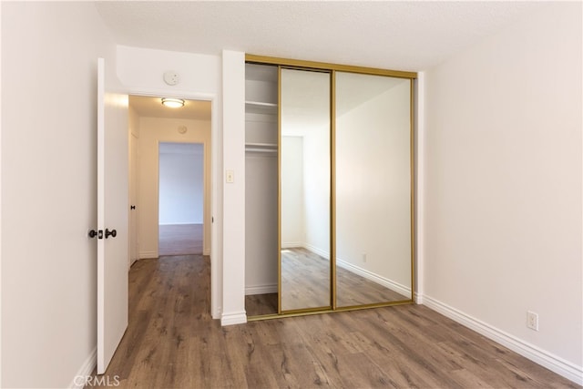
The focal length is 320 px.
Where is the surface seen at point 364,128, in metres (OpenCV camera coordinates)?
(0.76, -0.68, 3.34)

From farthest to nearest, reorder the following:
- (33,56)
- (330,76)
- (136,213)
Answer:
(136,213), (330,76), (33,56)

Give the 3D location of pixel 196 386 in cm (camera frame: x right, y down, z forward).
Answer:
(-57, 115, 191)

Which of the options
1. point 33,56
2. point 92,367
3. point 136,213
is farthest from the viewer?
point 136,213

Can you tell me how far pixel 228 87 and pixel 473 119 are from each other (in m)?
2.14

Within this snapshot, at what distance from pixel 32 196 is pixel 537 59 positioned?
3.07 metres

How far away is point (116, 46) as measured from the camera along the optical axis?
2.76 meters

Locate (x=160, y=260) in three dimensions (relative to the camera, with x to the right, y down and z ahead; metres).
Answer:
(-2.31, 1.16, 5.68)

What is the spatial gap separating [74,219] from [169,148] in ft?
32.2

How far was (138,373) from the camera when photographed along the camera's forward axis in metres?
2.05

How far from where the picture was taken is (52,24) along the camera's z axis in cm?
156

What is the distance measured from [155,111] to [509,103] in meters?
4.95

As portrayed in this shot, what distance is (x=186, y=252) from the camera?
6.37 m

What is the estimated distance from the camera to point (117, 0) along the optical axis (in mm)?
2102

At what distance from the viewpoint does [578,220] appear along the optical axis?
196 centimetres

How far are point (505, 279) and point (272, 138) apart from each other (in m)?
2.38

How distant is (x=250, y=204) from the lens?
3.57m

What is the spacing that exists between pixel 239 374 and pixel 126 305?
1.24 meters

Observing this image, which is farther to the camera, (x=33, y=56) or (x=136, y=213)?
(x=136, y=213)

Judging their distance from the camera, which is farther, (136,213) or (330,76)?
(136,213)

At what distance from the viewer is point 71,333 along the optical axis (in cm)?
179

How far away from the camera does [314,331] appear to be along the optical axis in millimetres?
2699
